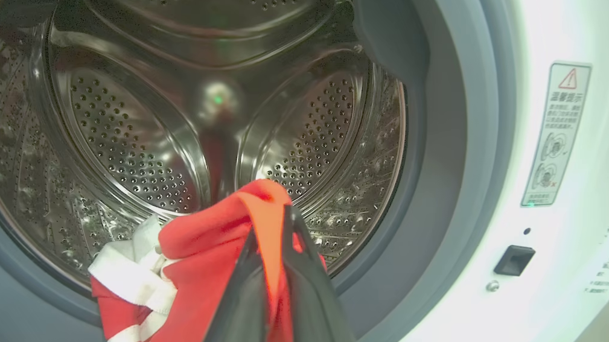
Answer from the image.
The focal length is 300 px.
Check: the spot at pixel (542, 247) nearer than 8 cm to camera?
No
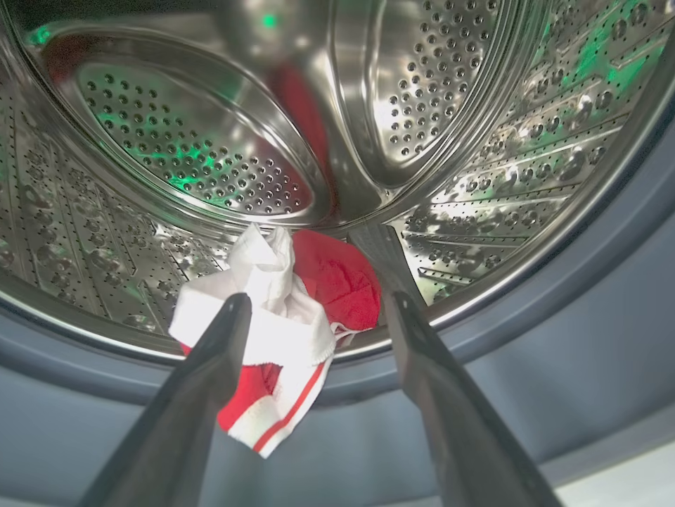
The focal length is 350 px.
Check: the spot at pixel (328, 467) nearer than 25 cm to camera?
Yes
